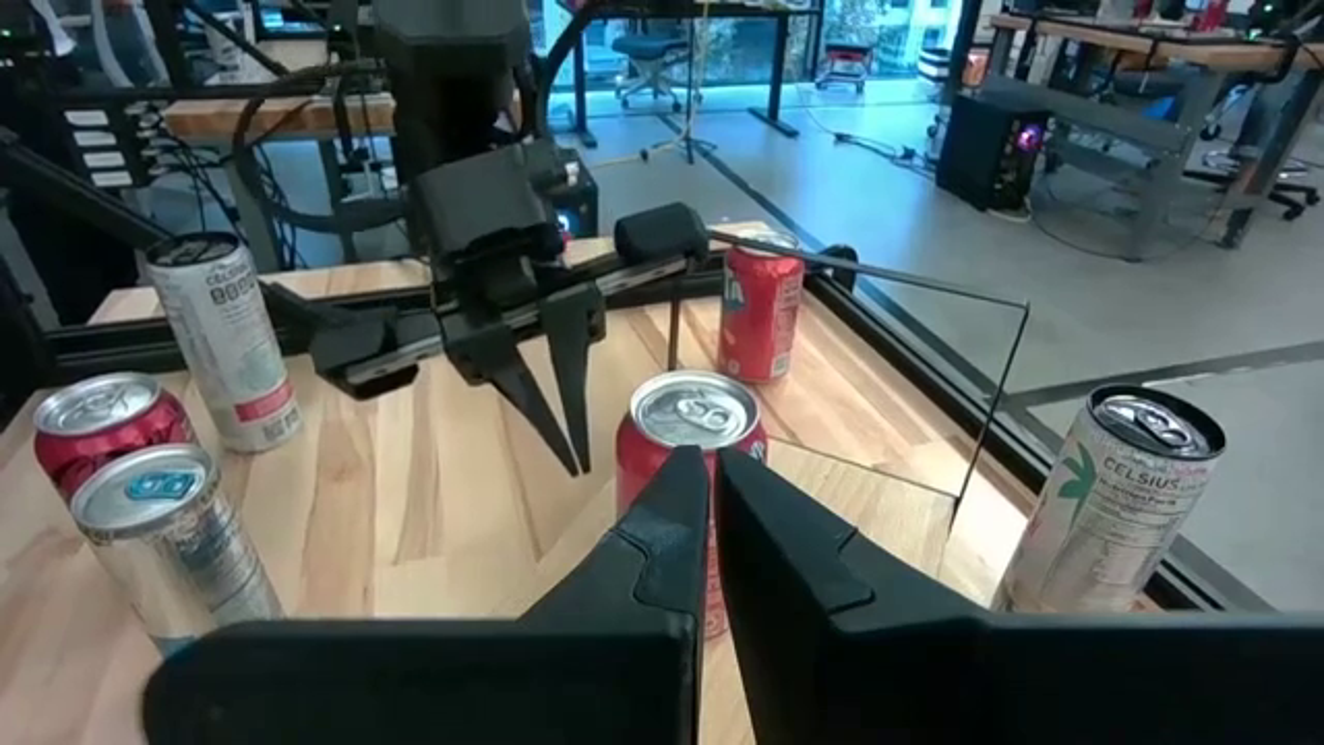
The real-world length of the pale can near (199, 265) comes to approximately 16 centimetres.
